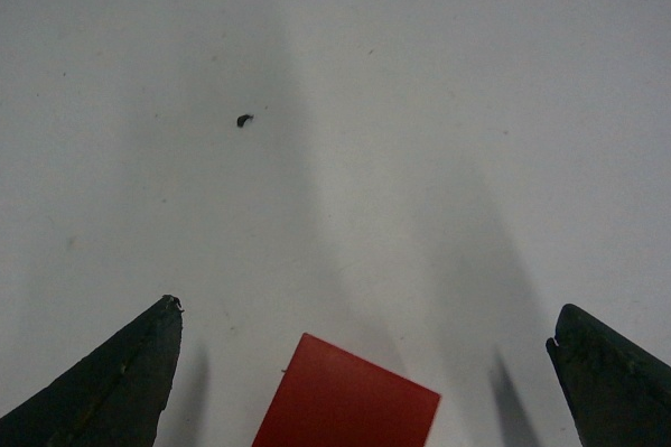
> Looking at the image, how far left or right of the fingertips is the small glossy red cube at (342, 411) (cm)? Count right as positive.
-0.6
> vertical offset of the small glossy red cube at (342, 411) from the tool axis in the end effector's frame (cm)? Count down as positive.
+1.0
